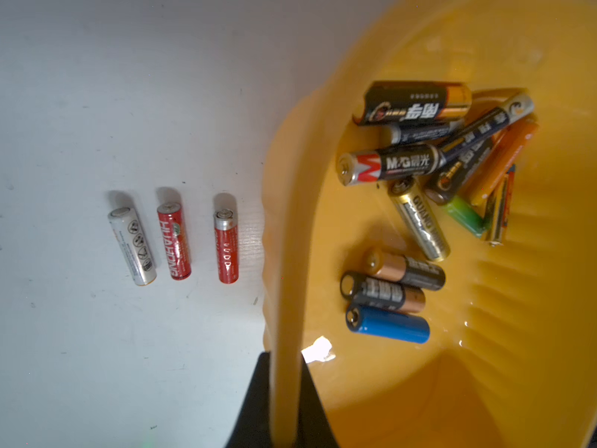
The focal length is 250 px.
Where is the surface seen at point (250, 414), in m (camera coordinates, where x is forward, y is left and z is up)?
(0.065, 0.012, -0.046)

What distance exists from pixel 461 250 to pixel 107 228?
23.1 cm

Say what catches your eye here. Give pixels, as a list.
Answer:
- yellow wall [289,271]

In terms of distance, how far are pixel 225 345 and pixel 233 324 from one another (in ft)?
0.083

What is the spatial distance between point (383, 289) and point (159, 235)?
5.64 inches

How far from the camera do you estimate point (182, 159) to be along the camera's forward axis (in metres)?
0.135

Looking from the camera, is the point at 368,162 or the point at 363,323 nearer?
the point at 368,162

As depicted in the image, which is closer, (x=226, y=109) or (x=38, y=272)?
(x=226, y=109)

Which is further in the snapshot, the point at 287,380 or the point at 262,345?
the point at 262,345

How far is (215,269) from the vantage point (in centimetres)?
17.4

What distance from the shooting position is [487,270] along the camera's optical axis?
186mm

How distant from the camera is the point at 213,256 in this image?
0.169 meters

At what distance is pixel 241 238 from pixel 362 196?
8.0 centimetres

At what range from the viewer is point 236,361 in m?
0.226

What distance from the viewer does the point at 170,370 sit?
220 mm

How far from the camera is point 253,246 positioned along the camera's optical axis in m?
0.169

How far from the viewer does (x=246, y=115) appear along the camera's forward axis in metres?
0.129

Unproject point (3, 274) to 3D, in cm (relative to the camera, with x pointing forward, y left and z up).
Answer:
(15.2, 19.4, -3.1)
